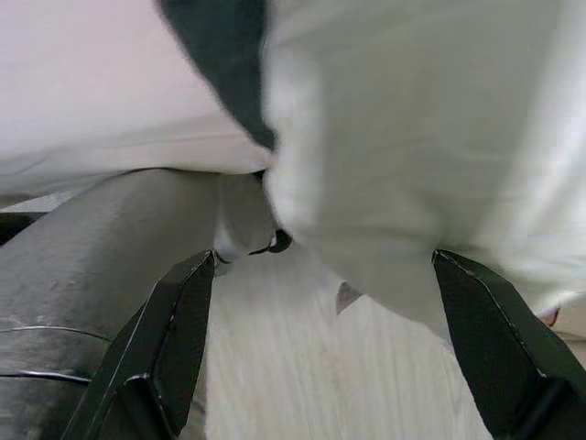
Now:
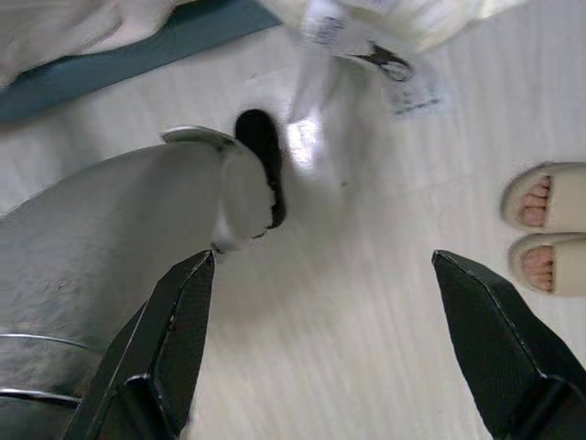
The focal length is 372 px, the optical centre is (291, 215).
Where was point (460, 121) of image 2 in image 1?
hidden
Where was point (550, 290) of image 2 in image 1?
hidden
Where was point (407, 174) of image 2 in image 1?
hidden
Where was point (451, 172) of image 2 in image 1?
hidden
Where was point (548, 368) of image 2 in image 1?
on the gripper
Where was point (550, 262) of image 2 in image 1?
hidden
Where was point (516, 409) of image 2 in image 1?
on the gripper
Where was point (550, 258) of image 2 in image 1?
hidden
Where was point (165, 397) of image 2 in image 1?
on the gripper
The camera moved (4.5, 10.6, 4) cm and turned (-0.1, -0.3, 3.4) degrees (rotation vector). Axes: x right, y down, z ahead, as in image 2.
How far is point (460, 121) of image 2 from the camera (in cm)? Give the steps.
Same point in image 1: hidden, so can't triangulate
Estimated depth ≈ 57.5 cm
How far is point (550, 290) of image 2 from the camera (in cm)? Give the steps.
Same point in image 1: hidden, so can't triangulate
Estimated depth ≈ 57.9 cm
